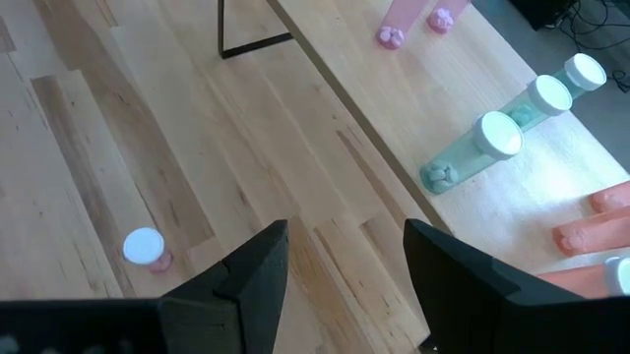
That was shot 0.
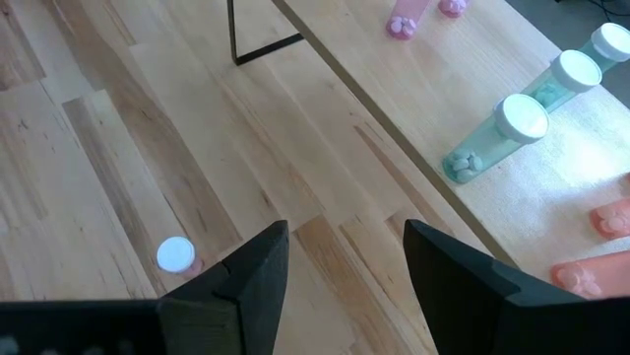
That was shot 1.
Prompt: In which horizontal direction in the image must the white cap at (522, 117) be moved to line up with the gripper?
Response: Left

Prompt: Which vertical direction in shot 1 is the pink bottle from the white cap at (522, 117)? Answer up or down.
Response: Down

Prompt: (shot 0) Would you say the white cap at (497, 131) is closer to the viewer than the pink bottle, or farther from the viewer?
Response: Closer

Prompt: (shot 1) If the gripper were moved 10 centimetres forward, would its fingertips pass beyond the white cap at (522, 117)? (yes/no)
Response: Yes

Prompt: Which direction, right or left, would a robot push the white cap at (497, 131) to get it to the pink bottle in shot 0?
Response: Left

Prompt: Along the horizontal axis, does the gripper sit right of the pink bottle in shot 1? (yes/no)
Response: No

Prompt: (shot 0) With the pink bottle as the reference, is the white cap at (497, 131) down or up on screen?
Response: Down

